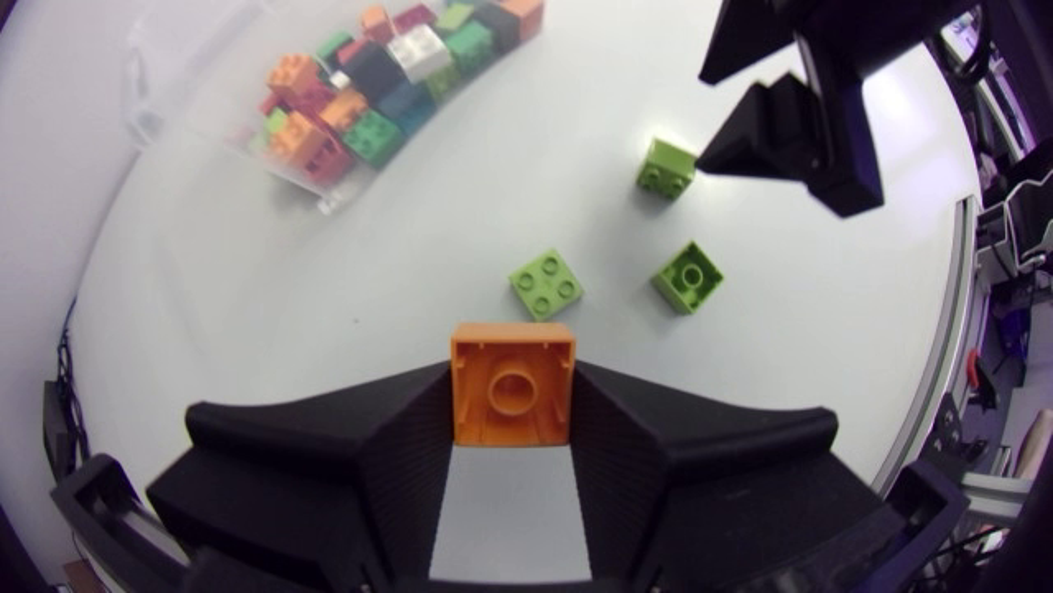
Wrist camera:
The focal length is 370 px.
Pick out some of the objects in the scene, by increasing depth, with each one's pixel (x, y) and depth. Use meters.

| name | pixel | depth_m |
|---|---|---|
| red toy brick | [420, 14] | 0.164 |
| black toy brick | [372, 71] | 0.174 |
| lime green toy brick | [456, 15] | 0.186 |
| white toy brick | [420, 51] | 0.191 |
| lime green toy brick | [667, 170] | 0.202 |
| lime green toy brick | [547, 285] | 0.206 |
| lime green toy brick | [686, 280] | 0.208 |
| lime green toy brick | [372, 137] | 0.219 |
| lime green toy brick | [471, 46] | 0.223 |
| blue toy brick | [412, 104] | 0.226 |
| lime green toy brick | [441, 83] | 0.232 |
| black toy brick | [505, 27] | 0.233 |

